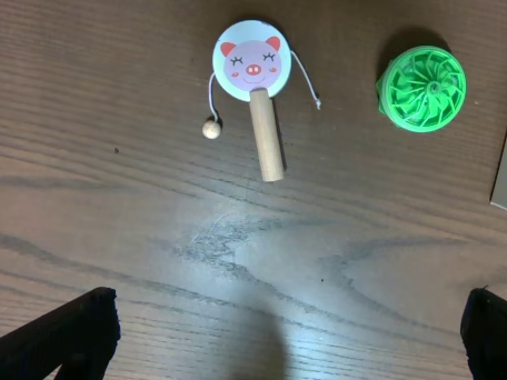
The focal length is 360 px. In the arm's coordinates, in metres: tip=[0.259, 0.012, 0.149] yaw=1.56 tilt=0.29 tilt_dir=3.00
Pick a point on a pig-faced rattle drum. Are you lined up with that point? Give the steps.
Pig-faced rattle drum: at (251, 62)
Spot straight below the gripper: (274, 190)
Gap right in the picture ≈ -0.015 m
Gap up in the picture ≈ 0.084 m
Picture right, in the arm's axes = (cos(yaw), sin(yaw)) = (cos(1.56), sin(1.56)) = (0.011, 1.000)
Picture up, in the arm's axes = (-sin(yaw), cos(yaw)) = (-1.000, 0.011)
Move = gap right × picture right + gap up × picture up = -0.015 × (0.011, 1.000) + 0.084 × (-1.000, 0.011) = (-0.084, -0.014) m
Goal = tip + move = (0.259, 0.012) + (-0.084, -0.014) = (0.175, -0.002) m
Length of the move = √((-0.084)² + (-0.014)²) = 0.085 m
Lined up (within 0.02 m)? 0.085 ≥ 0.02, so no
